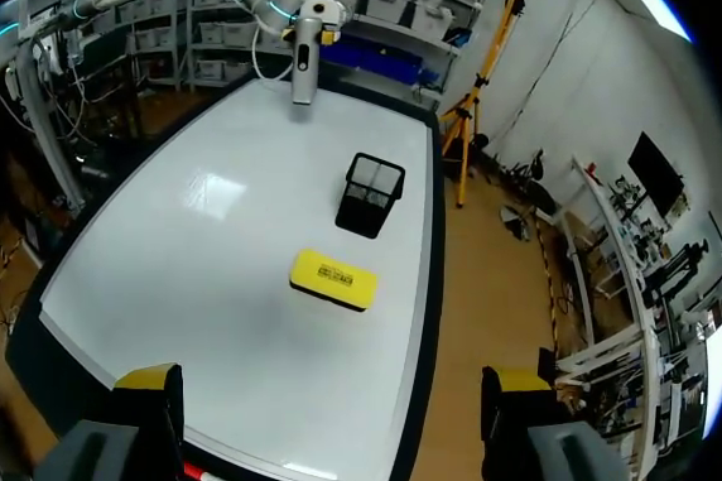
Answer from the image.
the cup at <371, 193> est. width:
0.069 m.
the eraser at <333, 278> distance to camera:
0.342 m.
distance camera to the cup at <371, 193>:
0.346 m.
